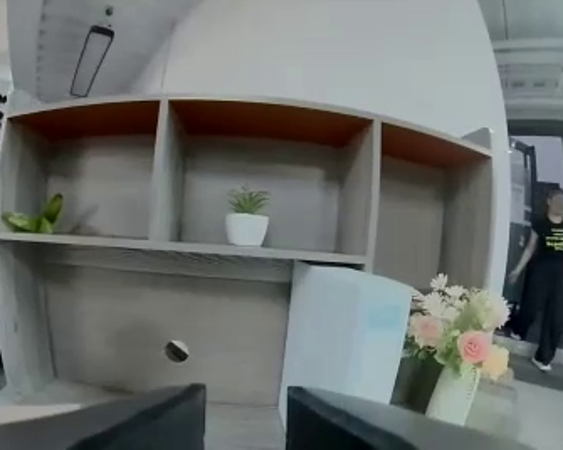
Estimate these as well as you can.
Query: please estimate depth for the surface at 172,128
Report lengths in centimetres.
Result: 35.7 centimetres.
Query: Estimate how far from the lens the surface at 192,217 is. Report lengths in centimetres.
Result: 45.6 centimetres.
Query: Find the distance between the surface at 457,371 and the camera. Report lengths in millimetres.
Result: 299 millimetres.
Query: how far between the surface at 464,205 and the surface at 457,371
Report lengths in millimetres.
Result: 322 millimetres.
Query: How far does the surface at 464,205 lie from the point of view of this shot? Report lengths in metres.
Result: 0.472 metres.
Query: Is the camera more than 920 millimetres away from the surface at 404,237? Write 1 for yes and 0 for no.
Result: 0
